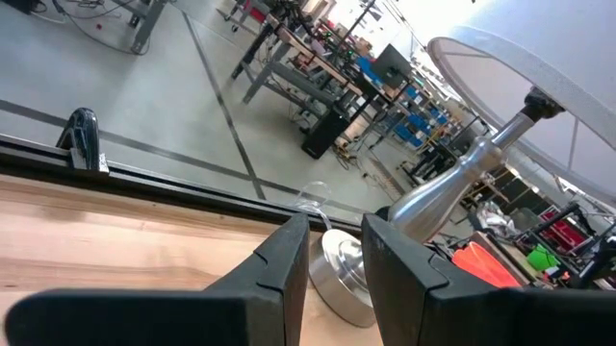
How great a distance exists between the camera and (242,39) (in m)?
4.756

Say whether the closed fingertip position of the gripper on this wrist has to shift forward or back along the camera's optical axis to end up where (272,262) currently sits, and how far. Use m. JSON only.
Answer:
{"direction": "back", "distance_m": 0.040}

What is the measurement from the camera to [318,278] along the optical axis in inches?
14.73

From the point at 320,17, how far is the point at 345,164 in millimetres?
1904

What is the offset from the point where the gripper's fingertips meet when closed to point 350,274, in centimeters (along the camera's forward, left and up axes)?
(26.2, -3.9, -9.9)

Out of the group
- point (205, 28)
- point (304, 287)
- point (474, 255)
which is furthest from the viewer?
point (205, 28)

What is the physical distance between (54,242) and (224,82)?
373.2cm

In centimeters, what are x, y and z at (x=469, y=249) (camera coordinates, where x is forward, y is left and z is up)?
(55.7, -28.7, -13.3)

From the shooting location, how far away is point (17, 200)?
22.2 cm

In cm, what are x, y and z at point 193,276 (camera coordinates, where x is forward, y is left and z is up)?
(27.2, 10.2, -8.8)

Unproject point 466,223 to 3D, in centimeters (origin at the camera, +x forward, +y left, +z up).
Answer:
(543.2, -273.9, -83.5)

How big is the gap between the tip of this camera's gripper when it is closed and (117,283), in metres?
0.198

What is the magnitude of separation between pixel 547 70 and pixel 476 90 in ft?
0.627

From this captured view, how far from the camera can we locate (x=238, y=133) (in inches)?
114.55

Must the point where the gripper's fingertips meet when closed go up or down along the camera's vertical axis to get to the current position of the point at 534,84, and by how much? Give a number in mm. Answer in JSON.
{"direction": "up", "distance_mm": 82}

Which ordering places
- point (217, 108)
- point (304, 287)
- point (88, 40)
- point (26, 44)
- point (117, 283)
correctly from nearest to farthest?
point (304, 287) < point (117, 283) < point (26, 44) < point (88, 40) < point (217, 108)

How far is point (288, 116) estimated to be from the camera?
4.251 meters

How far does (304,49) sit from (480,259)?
9.812 ft

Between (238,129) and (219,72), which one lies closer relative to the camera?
(238,129)

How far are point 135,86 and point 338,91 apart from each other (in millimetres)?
2350

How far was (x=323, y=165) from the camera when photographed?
378.7cm

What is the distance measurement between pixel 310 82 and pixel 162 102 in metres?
1.753

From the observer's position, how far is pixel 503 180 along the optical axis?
4.817 m

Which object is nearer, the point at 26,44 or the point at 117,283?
the point at 117,283

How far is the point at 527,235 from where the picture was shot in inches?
99.48

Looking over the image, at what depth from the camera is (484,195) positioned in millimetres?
5262

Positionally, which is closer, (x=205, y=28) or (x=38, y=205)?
(x=38, y=205)
